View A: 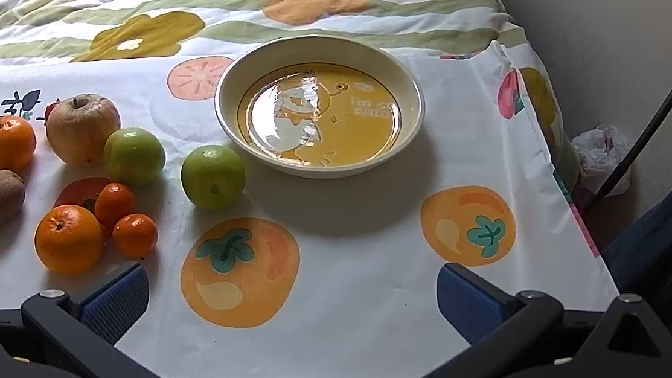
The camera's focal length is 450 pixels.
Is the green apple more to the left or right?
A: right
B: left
B
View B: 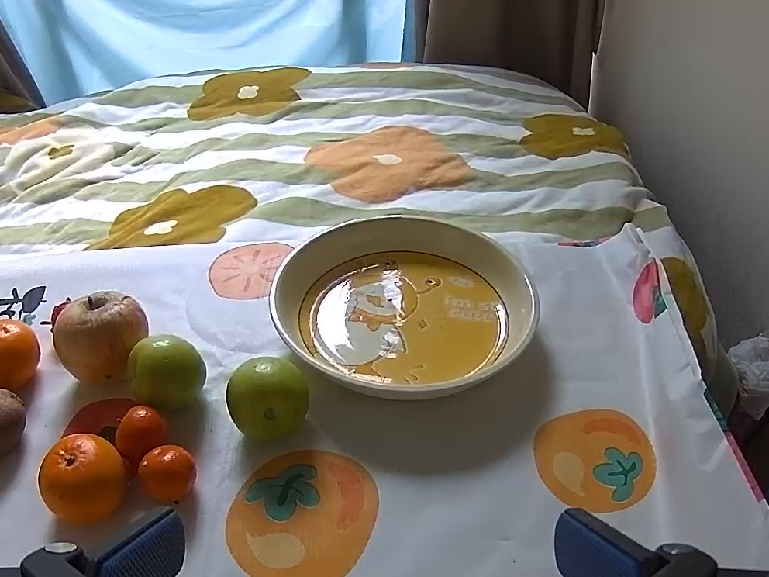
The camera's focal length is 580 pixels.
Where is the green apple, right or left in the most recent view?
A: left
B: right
A
